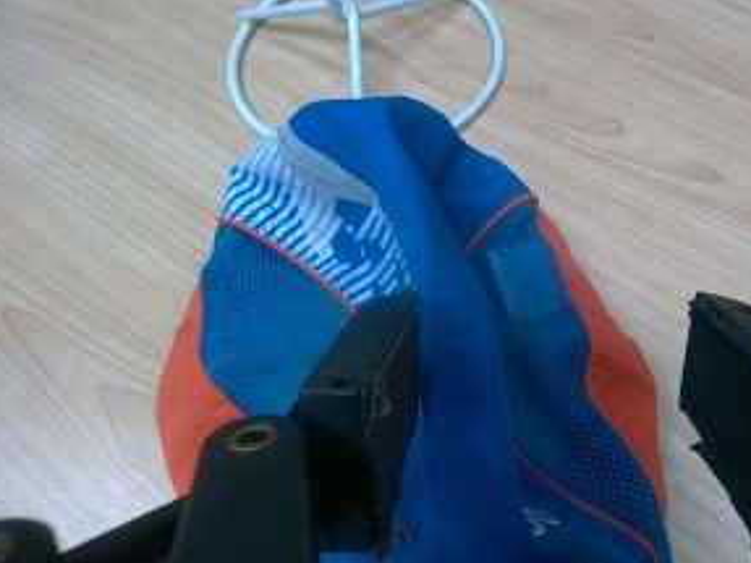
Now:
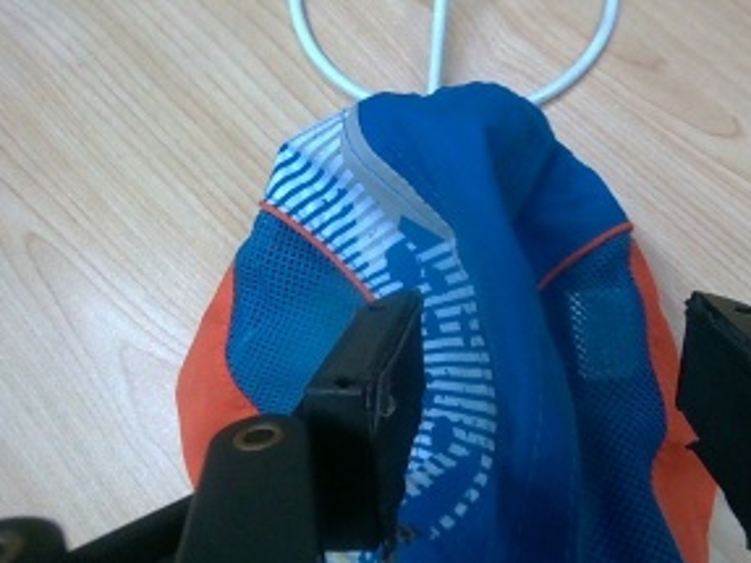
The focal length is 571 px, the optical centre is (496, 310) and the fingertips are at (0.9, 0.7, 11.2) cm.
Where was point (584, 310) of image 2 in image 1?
[504, 262]
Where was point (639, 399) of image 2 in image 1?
[563, 329]
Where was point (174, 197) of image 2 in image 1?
[140, 255]
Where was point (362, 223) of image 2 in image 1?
[307, 221]
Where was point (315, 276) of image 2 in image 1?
[273, 271]
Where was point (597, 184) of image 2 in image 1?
[501, 168]
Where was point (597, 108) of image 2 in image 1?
[501, 129]
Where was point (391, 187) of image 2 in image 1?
[321, 170]
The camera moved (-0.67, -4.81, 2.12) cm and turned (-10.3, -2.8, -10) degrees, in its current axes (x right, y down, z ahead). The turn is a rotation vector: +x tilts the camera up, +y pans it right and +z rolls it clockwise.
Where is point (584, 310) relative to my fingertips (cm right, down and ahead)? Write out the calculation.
In image 1: (504, 262)
Lens distortion: small
Without the rotation = (504, 262) rotated by (10.3, 2.8, 10) degrees = (550, 161)
Parallax in y = 161 - 310 = -149 px
Pixels from centre = 161 - 310 = -149 px
Depth = (focal length * move down - pixels from centre * move ahead) / parallax = (571 * (-4.81) - (-149) * 2.12) / (-149) = (-2746.51 - (-315.88)) / (-149) = -2430.63 / (-149) = 16.3 cm
Right of the camera = (x - centre x) * depth / focal length = (584 - 496) * 16.3 / 571 = 2.5 cm
Down from the camera = (y - centre y) * depth / focal length = (310 - 310) * 16.3 / 571 = 0.0 cm
Offset = (right, down, depth) - fingertips = (2.5, 0.0, 16.3) - (0.9, 0.7, 11.2) = (1.6, -0.7, 5.1) cm
If I closed now, would that point be between the fingertips? no
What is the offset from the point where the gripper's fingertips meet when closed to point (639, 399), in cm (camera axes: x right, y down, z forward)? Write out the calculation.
In image 1: (563, 329)
Lens distortion: small
Without the rotation = (563, 329) rotated by (10.3, 2.8, 10) degrees = (597, 240)
Parallax in y = 240 - 399 = -159 px
Pixels from centre = 240 - 310 = -70 px
Depth = (focal length * move down - pixels from centre * move ahead) / parallax = (571 * (-4.81) - (-70) * 2.12) / (-159) = (-2746.51 - (-148.4)) / (-159) = -2598.11 / (-159) = 16.3 cm
Right of the camera = (x - centre x) * depth / focal length = (639 - 496) * 16.3 / 571 = 4.1 cm
Down from the camera = (y - centre y) * depth / focal length = (399 - 310) * 16.3 / 571 = 2.5 cm
Offset = (right, down, depth) - fingertips = (4.1, 2.5, 16.3) - (0.9, 0.7, 11.2) = (3.2, 1.8, 5.1) cm
If I closed now, would that point be between the fingertips? no
